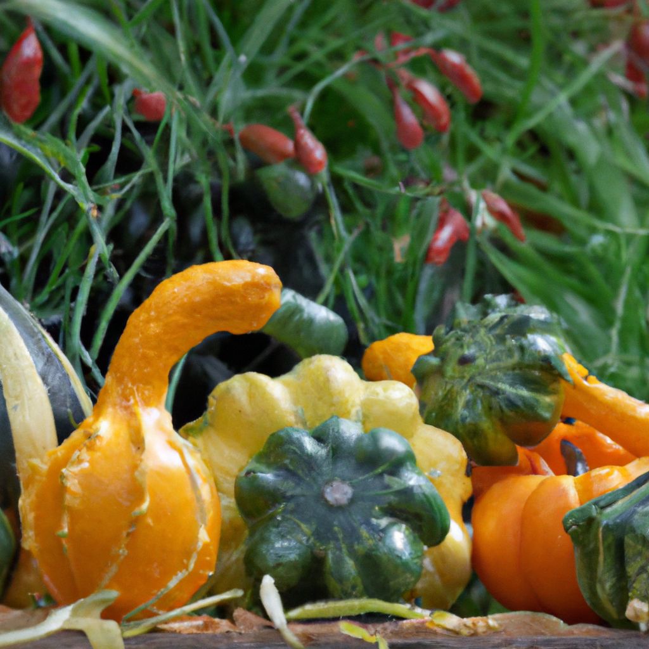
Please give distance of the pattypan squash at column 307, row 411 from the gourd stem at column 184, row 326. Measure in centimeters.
8
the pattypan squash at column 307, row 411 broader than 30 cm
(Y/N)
N
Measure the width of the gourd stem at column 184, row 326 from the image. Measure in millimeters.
28
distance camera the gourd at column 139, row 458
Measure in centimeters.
47
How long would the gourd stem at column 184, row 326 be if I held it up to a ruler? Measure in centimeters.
9
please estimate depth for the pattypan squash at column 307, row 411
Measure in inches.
21
